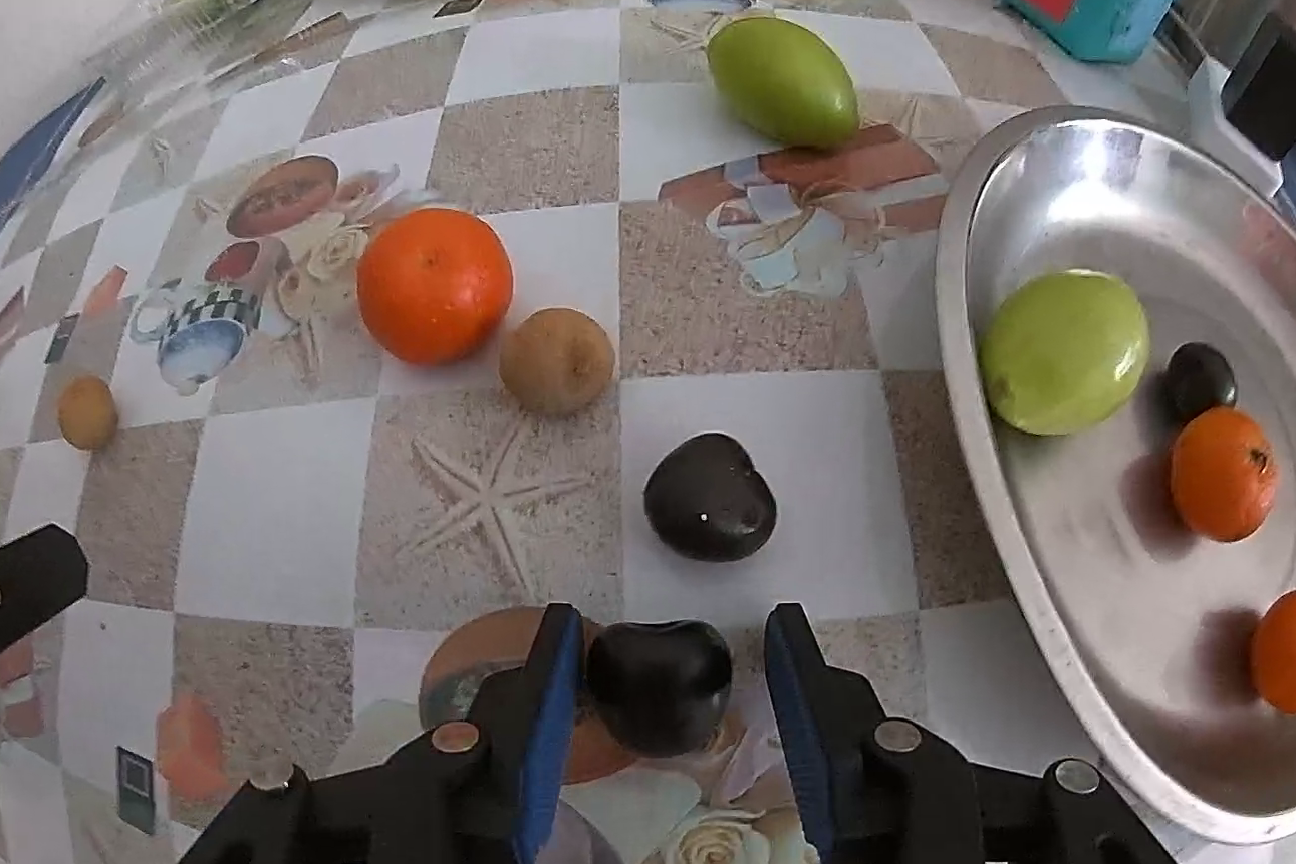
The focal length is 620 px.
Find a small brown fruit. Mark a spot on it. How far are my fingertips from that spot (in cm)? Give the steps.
Where the fingertips would meet: pixel (673, 634), depth ≈ 12.9 cm
Small brown fruit: pixel (557, 360), depth ≈ 13.5 cm
Ahead = object depth − fingertip depth = 13.5 − 12.9 = 0.6 cm
Right of the fingertips ≈ -2.6 cm
Down from the fingertips ≈ -6.0 cm
Total distance = √(ahead² + right² + down²) = √(0.6² + (-2.6)² + (-6.0)²) = 6.6 cm
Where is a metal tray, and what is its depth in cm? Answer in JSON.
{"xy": [1142, 614], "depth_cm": 12.7}
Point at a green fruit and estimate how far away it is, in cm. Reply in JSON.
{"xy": [1064, 351], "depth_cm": 11.9}
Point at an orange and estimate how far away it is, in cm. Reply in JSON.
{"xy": [434, 279], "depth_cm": 13.1}
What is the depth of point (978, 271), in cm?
13.6
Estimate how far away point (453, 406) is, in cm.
15.3
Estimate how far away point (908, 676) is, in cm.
12.6
